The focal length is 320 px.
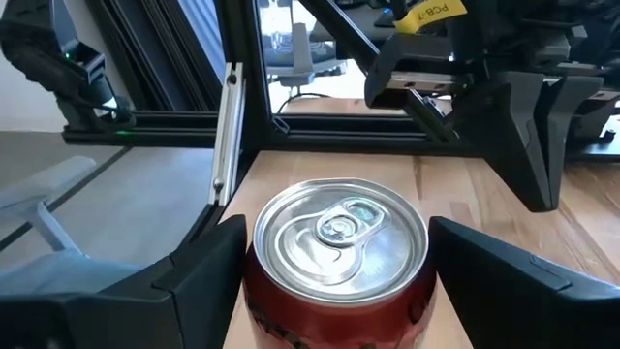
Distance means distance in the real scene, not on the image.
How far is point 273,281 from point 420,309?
0.135 feet

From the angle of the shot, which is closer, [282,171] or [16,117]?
[282,171]

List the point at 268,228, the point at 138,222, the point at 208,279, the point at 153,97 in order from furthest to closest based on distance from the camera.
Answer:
the point at 153,97, the point at 138,222, the point at 268,228, the point at 208,279

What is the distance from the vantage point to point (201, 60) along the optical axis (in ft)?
6.402

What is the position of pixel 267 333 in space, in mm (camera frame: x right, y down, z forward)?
(-13, 43, 85)

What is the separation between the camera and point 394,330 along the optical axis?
8.1 cm

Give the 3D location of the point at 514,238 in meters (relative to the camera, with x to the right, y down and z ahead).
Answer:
(0.159, 0.050, 0.250)

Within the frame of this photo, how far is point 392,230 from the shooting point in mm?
96

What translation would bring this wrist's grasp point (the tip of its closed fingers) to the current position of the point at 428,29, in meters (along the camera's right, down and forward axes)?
(0.050, -0.098, 0.060)

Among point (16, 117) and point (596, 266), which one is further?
point (16, 117)

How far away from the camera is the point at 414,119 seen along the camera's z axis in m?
0.355

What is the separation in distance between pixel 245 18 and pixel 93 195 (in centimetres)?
142.4

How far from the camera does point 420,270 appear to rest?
87 millimetres

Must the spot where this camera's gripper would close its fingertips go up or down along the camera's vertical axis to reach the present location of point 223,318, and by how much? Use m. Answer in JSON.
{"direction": "down", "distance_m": 0.019}

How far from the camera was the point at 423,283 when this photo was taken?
88 millimetres

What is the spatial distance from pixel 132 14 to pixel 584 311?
7.482 feet

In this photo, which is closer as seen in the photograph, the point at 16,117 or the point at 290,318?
the point at 290,318

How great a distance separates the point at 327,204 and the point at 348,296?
0.033m

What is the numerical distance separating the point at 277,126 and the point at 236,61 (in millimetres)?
85

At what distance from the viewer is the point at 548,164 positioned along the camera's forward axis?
177 millimetres

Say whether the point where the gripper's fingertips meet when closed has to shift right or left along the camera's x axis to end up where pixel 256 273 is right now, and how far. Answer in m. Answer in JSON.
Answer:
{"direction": "left", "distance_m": 0.027}

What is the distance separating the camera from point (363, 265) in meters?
0.086

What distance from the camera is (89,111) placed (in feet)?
1.329

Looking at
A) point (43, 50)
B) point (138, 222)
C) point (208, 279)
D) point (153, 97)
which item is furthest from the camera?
point (153, 97)

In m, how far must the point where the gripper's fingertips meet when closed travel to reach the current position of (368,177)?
0.224

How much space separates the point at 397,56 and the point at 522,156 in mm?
92

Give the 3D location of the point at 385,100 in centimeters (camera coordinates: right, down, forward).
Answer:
(4.6, -5.1, 21.0)
